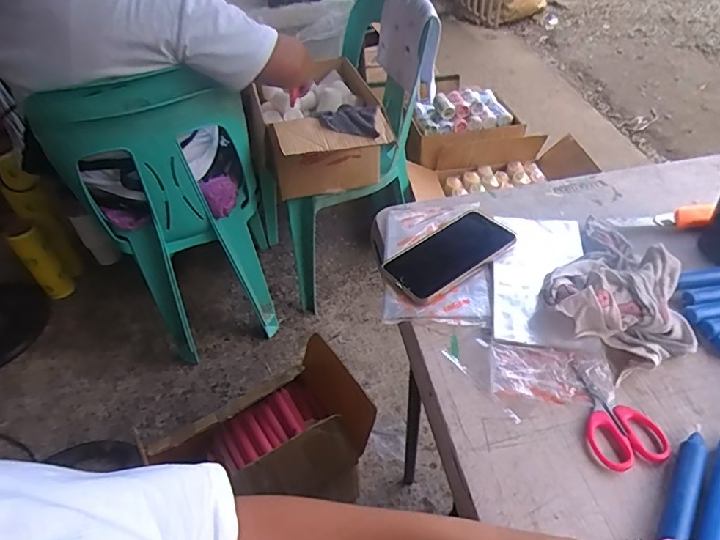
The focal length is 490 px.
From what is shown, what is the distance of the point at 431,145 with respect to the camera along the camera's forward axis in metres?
1.52

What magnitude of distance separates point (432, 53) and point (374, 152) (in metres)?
0.27

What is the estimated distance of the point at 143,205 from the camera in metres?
1.04

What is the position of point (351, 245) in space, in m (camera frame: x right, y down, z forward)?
(-0.029, -0.083, 1.675)

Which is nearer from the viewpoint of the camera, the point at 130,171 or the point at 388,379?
the point at 130,171

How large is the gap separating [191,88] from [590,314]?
0.72 metres

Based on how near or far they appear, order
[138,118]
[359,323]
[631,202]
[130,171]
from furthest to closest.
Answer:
[359,323] → [130,171] → [138,118] → [631,202]

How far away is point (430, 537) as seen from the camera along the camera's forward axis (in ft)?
1.11

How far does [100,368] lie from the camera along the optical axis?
138.7 cm

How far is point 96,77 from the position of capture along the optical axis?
775 millimetres

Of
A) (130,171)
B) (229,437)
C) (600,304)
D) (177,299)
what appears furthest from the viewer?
(177,299)

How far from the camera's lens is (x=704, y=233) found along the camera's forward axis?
0.58 metres

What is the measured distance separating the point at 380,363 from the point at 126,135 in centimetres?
83.8

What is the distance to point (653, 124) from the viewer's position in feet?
6.90

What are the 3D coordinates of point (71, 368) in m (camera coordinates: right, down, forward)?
(-0.828, 0.282, 1.399)

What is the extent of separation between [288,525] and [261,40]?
75.4 cm

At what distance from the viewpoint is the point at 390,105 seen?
54.39 inches

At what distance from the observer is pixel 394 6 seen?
4.011 ft

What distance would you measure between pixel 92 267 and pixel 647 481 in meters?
1.68

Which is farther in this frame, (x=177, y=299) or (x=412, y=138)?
(x=412, y=138)

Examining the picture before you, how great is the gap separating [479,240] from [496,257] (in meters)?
0.03

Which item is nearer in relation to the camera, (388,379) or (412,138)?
(388,379)

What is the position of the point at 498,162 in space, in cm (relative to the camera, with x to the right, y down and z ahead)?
(45.9, -35.5, 160.7)
